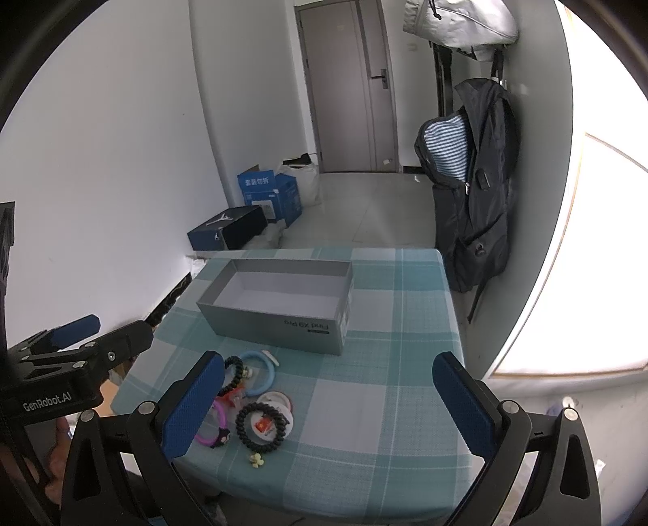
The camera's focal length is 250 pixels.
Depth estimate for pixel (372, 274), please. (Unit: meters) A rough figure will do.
0.38 meters

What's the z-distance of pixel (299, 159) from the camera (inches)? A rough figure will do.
60 inches

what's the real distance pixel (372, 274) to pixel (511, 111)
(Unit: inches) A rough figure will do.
17 inches

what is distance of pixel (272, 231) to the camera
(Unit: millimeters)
1255 millimeters

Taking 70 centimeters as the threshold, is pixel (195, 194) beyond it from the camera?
Yes

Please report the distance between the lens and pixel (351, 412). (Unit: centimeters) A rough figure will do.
22 centimeters

